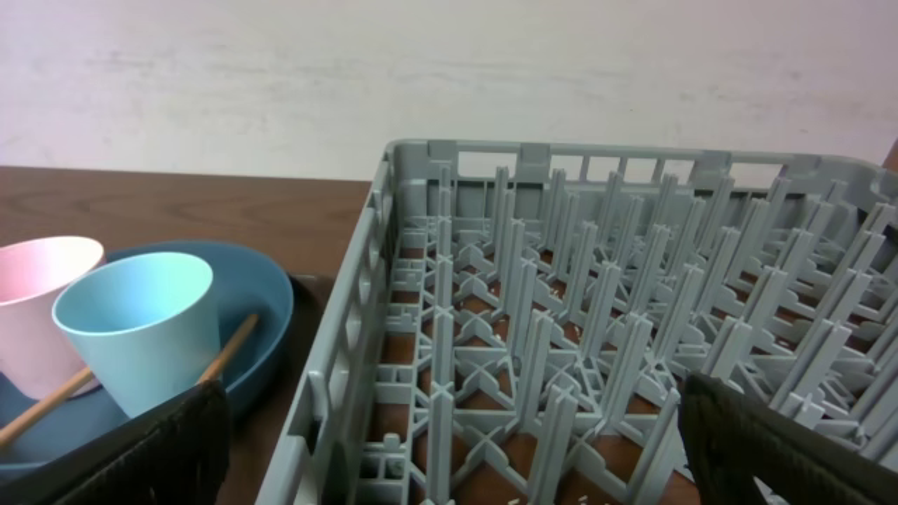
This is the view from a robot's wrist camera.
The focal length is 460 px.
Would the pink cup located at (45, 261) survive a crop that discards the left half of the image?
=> no
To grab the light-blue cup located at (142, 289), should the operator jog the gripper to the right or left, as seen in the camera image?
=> left
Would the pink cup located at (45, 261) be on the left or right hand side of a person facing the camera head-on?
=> right
